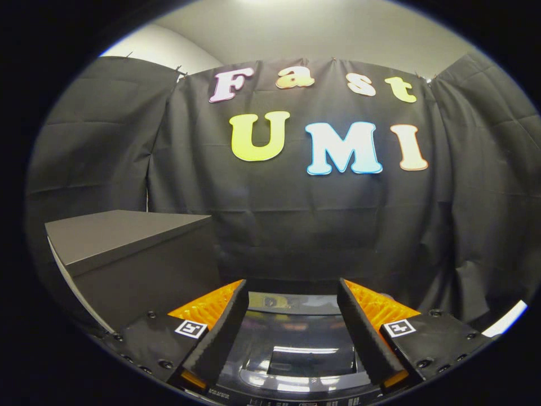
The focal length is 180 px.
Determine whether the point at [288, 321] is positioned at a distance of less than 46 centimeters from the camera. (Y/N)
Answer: Y
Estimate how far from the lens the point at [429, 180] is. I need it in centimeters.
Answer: Approximately 65.5 centimeters
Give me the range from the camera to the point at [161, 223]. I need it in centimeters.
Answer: Approximately 28.5 centimeters
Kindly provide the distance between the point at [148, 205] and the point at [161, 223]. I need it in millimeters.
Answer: Approximately 751 millimeters
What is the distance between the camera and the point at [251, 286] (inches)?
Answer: Approximately 34.8 inches
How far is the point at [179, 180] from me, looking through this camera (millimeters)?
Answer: Approximately 893 millimeters
